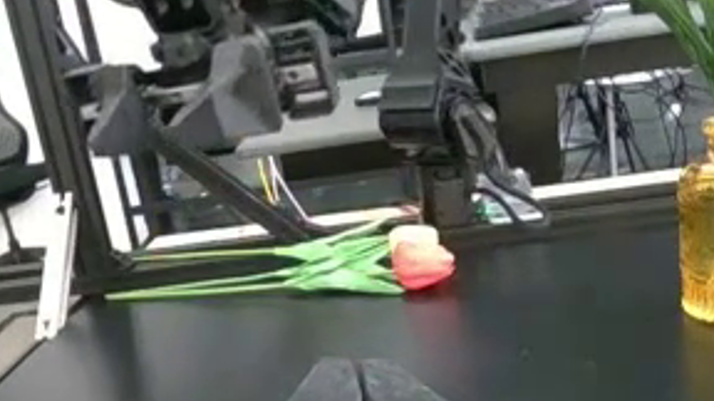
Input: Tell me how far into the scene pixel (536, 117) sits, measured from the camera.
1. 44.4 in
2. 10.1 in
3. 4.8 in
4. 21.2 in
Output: 1. 44.4 in
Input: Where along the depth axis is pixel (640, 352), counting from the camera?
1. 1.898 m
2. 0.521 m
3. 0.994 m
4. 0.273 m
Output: 2. 0.521 m
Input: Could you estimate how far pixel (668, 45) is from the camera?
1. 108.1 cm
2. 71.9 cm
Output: 1. 108.1 cm
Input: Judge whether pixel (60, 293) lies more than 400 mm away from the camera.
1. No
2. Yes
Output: 2. Yes
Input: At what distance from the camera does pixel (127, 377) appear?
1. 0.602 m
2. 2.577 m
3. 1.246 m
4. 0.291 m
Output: 1. 0.602 m
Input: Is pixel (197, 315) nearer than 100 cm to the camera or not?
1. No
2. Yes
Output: 2. Yes
